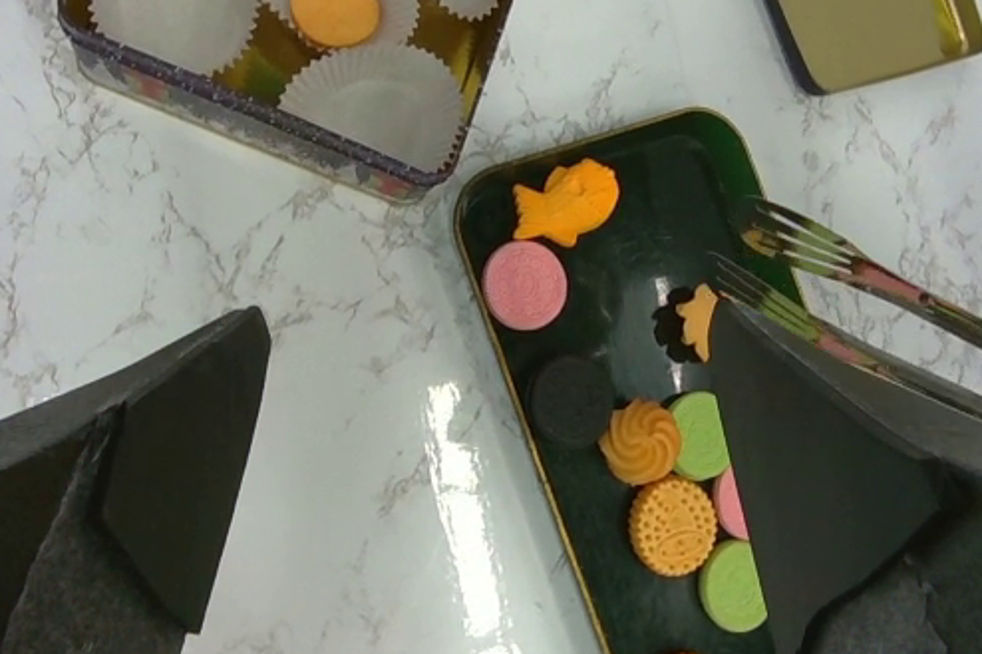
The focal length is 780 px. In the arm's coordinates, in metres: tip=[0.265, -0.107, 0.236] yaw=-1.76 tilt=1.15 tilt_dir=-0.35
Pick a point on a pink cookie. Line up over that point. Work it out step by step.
Pink cookie: pixel (523, 281)
Spot straight below the gripper: (324, 378)
Gap right in the picture ≈ 0.094 m
Gap up in the picture ≈ 0.047 m
Picture right, in the arm's axes = (cos(yaw), sin(yaw)) = (cos(-1.76), sin(-1.76)) = (-0.188, -0.982)
Picture up, in the arm's axes = (-sin(yaw), cos(yaw)) = (0.982, -0.188)
Move = gap right · picture right + gap up · picture up = 0.094 · (-0.188, -0.982) + 0.047 · (0.982, -0.188) = (0.028, -0.101) m
Goal = tip + move = (0.265, -0.107) + (0.028, -0.101) = (0.293, -0.208) m
Length of the move = √(0.028² + (-0.101)²) = 0.105 m
Lined up before moving (within 0.02 m)? 0.105 ≥ 0.02, so no
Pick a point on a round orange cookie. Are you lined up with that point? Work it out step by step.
Round orange cookie: pixel (672, 511)
Spot straight below the gripper: (324, 378)
Gap right in the picture ≈ 0.173 m
Gap up in the picture ≈ -0.066 m
Picture right, in the arm's axes = (cos(yaw), sin(yaw)) = (cos(-1.76), sin(-1.76)) = (-0.188, -0.982)
Picture up, in the arm's axes = (-sin(yaw), cos(yaw)) = (0.982, -0.188)
Move = gap right · picture right + gap up · picture up = 0.173 · (-0.188, -0.982) + (-0.066) · (0.982, -0.188) = (-0.097, -0.157) m
Goal = tip + move = (0.265, -0.107) + (-0.097, -0.157) = (0.168, -0.264) m
Length of the move = √((-0.097)² + (-0.157)²) = 0.185 m
Lined up (within 0.02 m)? 0.185 ≥ 0.02, so no
